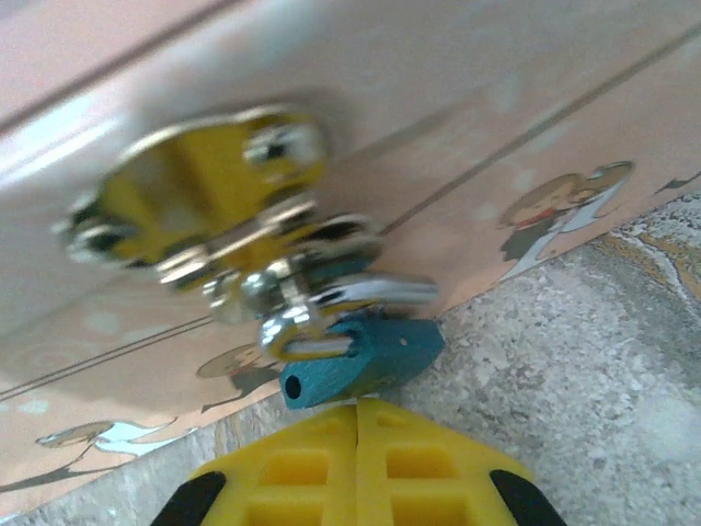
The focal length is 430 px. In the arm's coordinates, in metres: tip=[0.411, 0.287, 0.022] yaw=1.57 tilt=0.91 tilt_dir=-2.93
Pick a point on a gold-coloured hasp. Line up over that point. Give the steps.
Gold-coloured hasp: pixel (208, 186)
Going straight down, the gripper lands at: (356, 425)
Gap right in the picture ≈ 0.001 m
Gap up in the picture ≈ 0.018 m
Picture right, in the arm's axes = (cos(yaw), sin(yaw)) = (cos(1.57), sin(1.57)) = (0.001, 1.000)
Picture up, in the arm's axes = (-sin(yaw), cos(yaw)) = (-1.000, 0.001)
Move = gap right × picture right + gap up × picture up = 0.001 × (0.001, 1.000) + 0.018 × (-1.000, 0.001) = (-0.018, 0.001) m
Goal = tip + move = (0.411, 0.287) + (-0.018, 0.001) = (0.393, 0.288) m
Distance to move = √((-0.018)² + 0.001²) = 0.018 m
Lined up before moving (within 0.02 m)? 0.018 < 0.02, so yes
